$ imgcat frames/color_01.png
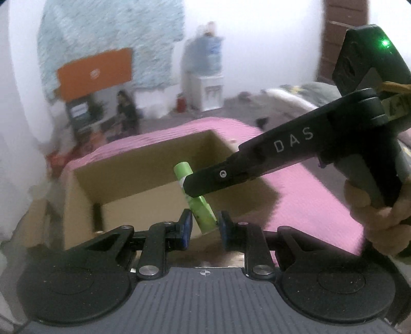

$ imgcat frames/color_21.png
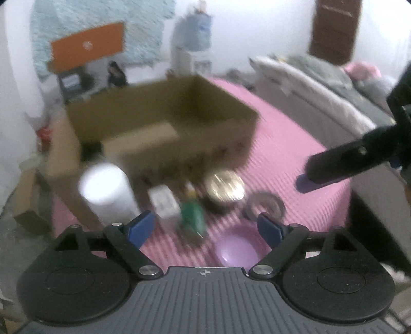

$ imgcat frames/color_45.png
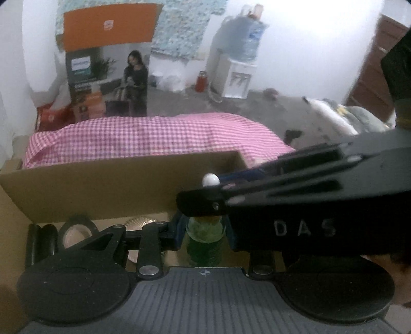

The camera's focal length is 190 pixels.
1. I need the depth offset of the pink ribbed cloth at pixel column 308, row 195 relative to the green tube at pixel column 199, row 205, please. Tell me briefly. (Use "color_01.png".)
Approximately 243 mm.
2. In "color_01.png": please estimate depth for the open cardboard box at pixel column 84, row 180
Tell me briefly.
Around 324 mm.
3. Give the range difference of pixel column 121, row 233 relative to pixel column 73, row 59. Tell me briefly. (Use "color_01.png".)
-992 mm, approximately.
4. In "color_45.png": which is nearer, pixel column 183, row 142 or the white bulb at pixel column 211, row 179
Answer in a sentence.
The white bulb at pixel column 211, row 179 is the nearer one.
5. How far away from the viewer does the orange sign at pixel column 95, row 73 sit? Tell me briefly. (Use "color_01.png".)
Its depth is about 796 mm.
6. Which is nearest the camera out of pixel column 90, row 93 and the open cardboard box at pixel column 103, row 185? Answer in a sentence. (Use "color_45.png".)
It looks like the open cardboard box at pixel column 103, row 185 is nearer.
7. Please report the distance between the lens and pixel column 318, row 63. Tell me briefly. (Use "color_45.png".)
I'd say 1649 mm.
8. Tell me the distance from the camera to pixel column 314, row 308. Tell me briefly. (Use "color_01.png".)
Pixel column 314, row 308 sits about 39 mm away.
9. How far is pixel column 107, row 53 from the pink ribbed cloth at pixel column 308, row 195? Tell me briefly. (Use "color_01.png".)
About 1060 mm, straight-line.
